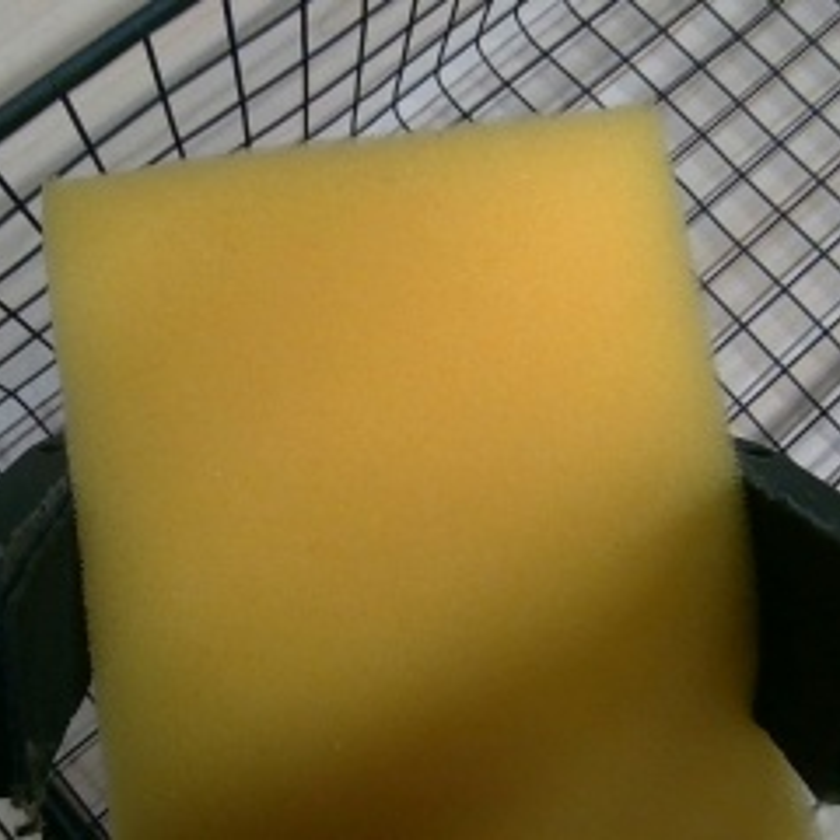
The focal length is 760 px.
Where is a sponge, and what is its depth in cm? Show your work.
Position in the image: (379, 488)
Opposite edges: (82, 548), (732, 472)
Apparent size = sqrt((732 - 82)^2 + (548 - 472)^2) = 654 px
True size ≈ 6.9 cm
Distance from the camera = focal length * true size / apparent size = 760 * 6.9 / 654 = 8.0 cm
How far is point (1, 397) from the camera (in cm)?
16.0
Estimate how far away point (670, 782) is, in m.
0.078
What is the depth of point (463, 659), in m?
0.076
